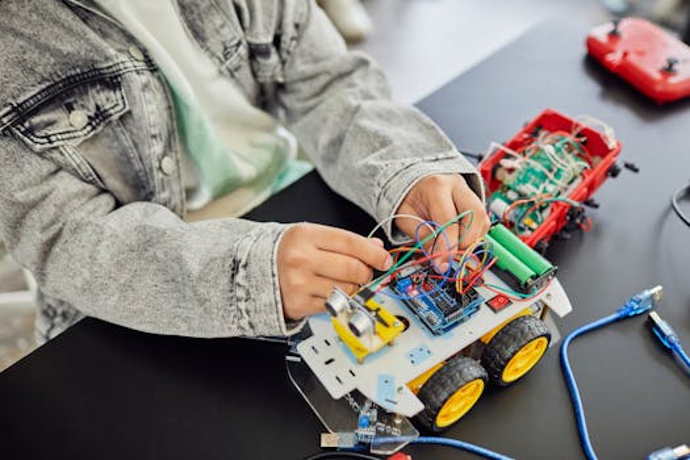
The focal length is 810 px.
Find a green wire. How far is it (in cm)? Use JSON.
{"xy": [423, 242], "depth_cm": 75.3}
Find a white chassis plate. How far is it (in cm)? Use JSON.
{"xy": [408, 348], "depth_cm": 70.3}
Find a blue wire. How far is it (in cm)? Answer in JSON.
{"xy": [427, 255], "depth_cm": 73.8}
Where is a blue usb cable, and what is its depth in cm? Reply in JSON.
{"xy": [669, 341], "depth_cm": 75.5}
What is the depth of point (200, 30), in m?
0.840
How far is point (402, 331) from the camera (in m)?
0.713
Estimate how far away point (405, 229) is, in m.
0.796
